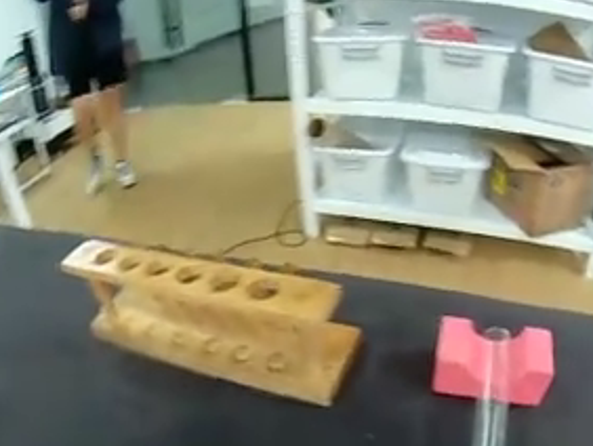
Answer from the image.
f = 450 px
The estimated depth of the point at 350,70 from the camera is 141.7 cm.
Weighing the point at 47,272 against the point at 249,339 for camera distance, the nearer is the point at 249,339.
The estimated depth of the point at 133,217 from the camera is 223.5 cm.
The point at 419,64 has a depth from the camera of 147.4 cm.
